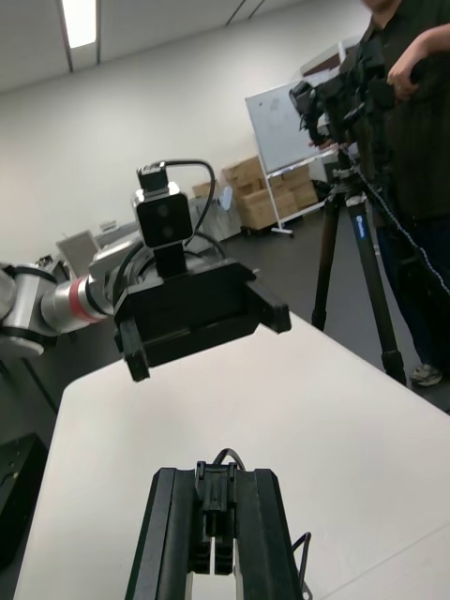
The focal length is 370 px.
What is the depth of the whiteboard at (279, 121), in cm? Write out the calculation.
True span ≈ 86.1 cm
Endpoints: (271, 90), (292, 164)
Span in the image = √((292 - 271)² + (164 - 90)²) = 77 px
Depth = focal length · true span / span in the image = 370 · 86.1 / 77 = 413.7 cm
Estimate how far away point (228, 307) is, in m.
0.30
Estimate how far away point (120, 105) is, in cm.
435.4
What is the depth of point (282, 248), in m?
4.14
